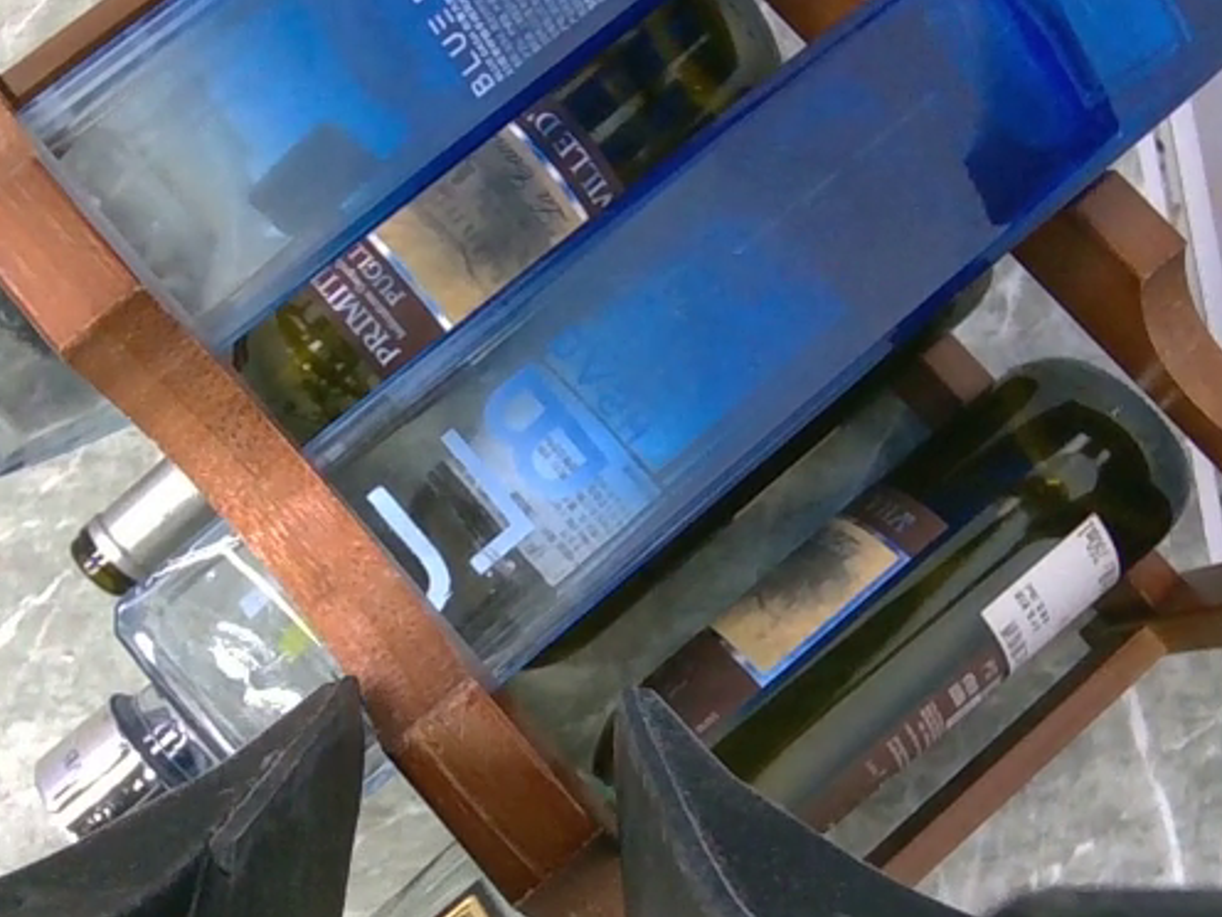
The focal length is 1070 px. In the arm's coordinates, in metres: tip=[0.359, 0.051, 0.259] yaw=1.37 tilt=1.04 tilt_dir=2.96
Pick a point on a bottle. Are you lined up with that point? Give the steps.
Bottle: pixel (545, 176)
Spot straight below the gripper: (483, 706)
Error right in the image: about 0.006 m
Error up in the image: about 0.174 m
Image right, in the arm's axes = (cos(yaw), sin(yaw)) = (cos(1.37), sin(1.37)) = (0.199, 0.980)
Image up, in the arm's axes = (-sin(yaw), cos(yaw)) = (-0.980, 0.199)
Move = error right * image right + error up * image up = 0.006 * (0.199, 0.980) + 0.174 * (-0.980, 0.199) = (-0.169, 0.041) m
New position = tip + move = (0.359, 0.051) + (-0.169, 0.041) = (0.190, 0.092) m
Length of the move = sqrt((-0.169)^2 + 0.041^2) = 0.174 m
Lined up (within 0.02 m)? 0.174 >= 0.02, so no
